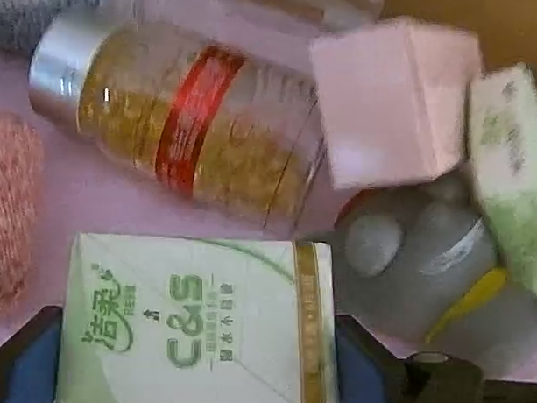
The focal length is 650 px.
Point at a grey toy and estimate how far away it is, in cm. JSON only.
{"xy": [432, 274], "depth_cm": 15.6}
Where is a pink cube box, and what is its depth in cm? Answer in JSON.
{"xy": [397, 108], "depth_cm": 14.8}
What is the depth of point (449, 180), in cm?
16.5
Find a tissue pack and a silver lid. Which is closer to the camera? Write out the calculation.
Tissue pack: at (200, 344), depth ≈ 11.7 cm
Silver lid: at (69, 69), depth ≈ 18.7 cm
Comparison: 11.7 < 18.7
Closer to the camera: tissue pack
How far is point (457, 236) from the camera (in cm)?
15.7
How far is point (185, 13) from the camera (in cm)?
20.3
